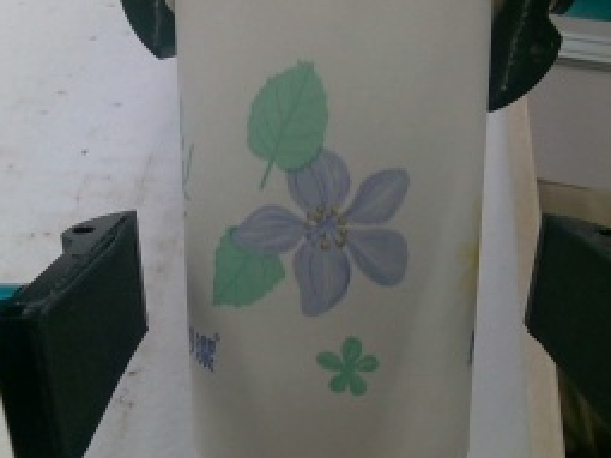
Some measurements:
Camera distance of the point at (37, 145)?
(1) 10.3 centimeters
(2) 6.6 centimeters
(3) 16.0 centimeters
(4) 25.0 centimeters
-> 4
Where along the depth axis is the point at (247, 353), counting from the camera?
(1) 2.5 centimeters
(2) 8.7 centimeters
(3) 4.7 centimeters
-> 2
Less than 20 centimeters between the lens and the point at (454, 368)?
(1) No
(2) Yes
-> 2
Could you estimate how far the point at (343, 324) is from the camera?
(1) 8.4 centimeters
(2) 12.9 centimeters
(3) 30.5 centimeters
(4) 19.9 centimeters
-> 1
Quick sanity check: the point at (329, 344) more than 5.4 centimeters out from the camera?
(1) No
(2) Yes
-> 2
